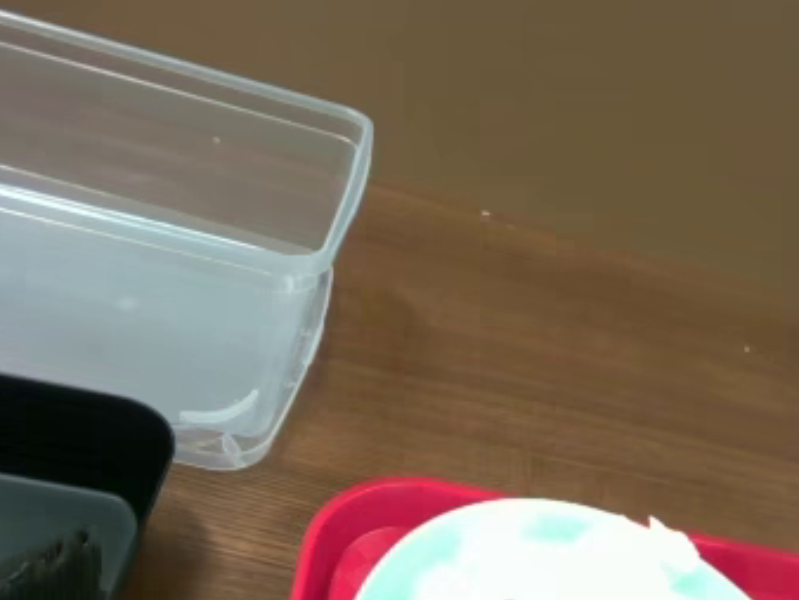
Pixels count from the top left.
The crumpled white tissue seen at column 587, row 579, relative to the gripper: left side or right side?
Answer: Right.
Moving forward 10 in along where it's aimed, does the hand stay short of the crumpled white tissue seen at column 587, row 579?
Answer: No.
